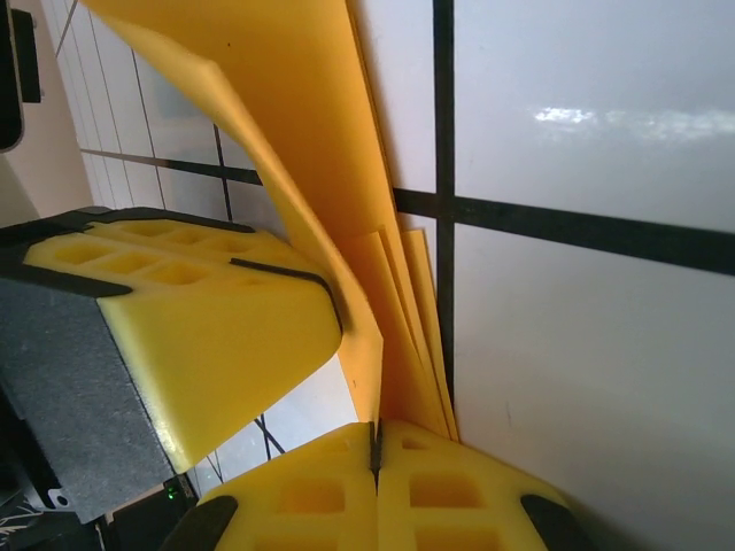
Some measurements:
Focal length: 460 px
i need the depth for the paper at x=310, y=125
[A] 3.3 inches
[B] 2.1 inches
A
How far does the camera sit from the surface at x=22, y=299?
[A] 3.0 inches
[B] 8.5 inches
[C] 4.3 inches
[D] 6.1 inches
A
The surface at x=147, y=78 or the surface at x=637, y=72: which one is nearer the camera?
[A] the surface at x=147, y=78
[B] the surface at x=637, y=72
B
